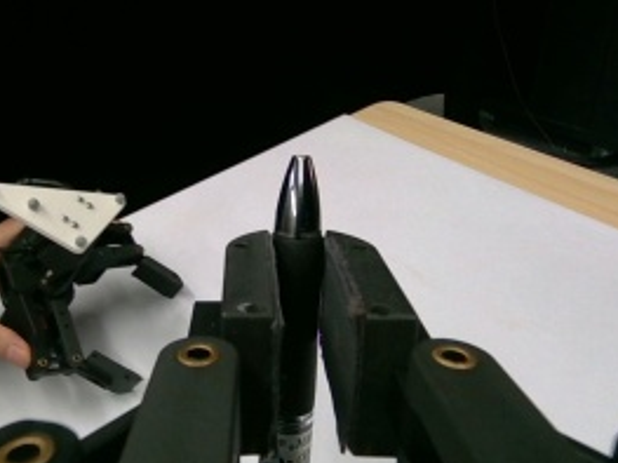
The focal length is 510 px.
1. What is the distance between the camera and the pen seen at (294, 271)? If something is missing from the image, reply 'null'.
10.4 cm
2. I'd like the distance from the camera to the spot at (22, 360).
29.8 cm
